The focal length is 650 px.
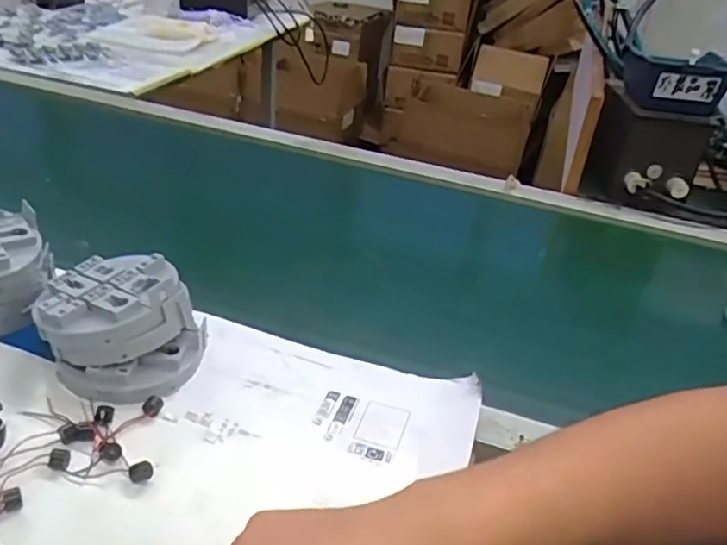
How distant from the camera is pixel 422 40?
2.33 m

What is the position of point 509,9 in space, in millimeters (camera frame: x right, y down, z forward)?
(536, -972, 2428)

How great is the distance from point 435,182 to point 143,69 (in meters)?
0.58

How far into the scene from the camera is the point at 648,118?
2.679 ft

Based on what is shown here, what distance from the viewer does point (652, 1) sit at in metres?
1.02

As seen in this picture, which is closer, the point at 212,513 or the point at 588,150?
the point at 212,513

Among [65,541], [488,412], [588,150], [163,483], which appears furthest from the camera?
[588,150]

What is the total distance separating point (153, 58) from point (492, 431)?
961 millimetres

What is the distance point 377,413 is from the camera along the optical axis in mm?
466

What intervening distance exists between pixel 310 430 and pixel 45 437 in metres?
0.17

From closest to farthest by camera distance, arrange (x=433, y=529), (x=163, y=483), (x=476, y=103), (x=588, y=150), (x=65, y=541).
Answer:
(x=433, y=529), (x=65, y=541), (x=163, y=483), (x=588, y=150), (x=476, y=103)

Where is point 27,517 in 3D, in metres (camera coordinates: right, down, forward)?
(-0.192, 0.140, 0.362)

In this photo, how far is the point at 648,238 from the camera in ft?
2.66

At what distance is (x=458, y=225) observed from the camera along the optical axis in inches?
35.35

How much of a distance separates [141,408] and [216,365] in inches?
2.74

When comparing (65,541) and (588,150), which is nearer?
(65,541)

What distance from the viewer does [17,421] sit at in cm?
41.7

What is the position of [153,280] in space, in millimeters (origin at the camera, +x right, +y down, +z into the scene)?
(-153, 6, 464)

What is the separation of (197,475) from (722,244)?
681mm

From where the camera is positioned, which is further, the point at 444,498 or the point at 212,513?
the point at 212,513

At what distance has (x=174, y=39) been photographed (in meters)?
1.23

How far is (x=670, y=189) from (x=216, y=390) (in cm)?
63.2

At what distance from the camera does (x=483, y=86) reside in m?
2.46
